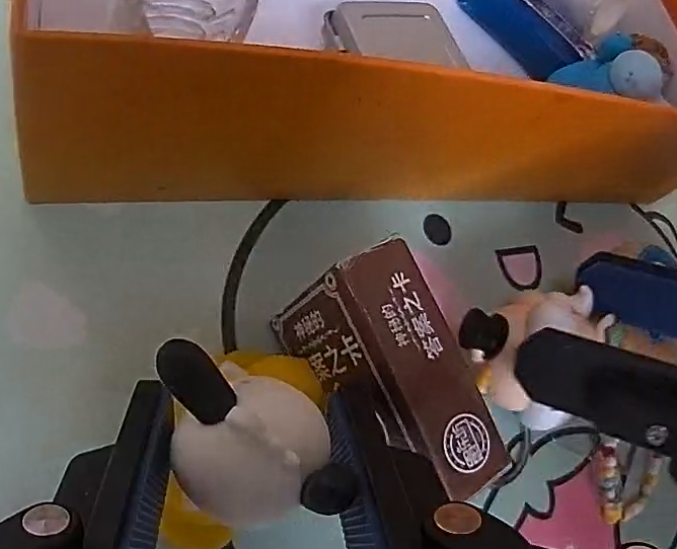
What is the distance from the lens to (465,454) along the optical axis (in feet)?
0.401

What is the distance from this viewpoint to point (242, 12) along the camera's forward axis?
0.430 feet

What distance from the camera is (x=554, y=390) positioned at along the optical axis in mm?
137

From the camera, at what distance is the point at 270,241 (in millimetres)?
166

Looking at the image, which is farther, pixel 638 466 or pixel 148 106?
pixel 638 466

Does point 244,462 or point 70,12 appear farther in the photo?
point 70,12

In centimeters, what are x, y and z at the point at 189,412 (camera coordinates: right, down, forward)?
(-2.4, 2.3, 9.9)

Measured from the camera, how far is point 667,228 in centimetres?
24.6

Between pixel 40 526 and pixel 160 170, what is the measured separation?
9.0cm

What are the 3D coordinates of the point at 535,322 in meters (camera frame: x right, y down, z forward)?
(0.053, 0.013, 0.162)

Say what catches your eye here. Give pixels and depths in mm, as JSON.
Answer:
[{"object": "white plush toy", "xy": [236, 465], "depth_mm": 91}]

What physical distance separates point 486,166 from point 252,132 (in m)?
0.073

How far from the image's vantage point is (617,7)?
22.9 cm

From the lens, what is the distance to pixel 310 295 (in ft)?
0.442

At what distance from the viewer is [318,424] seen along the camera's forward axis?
10.5cm

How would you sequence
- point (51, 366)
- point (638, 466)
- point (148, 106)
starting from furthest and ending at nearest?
1. point (638, 466)
2. point (51, 366)
3. point (148, 106)

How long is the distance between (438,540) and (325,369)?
0.067 metres

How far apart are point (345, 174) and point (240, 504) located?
3.71 inches
